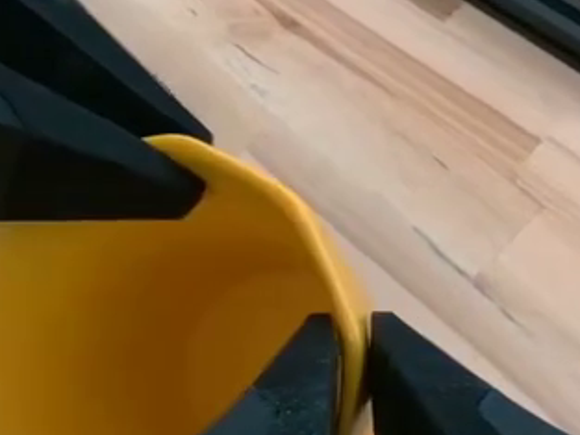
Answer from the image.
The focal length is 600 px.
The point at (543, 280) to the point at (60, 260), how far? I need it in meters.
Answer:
It comes to 0.195m.
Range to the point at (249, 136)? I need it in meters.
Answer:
The depth is 0.305m.
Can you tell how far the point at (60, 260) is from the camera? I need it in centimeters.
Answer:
The depth is 13.6cm.
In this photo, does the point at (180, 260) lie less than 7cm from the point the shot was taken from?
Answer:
nope
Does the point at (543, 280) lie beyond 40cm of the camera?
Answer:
nope
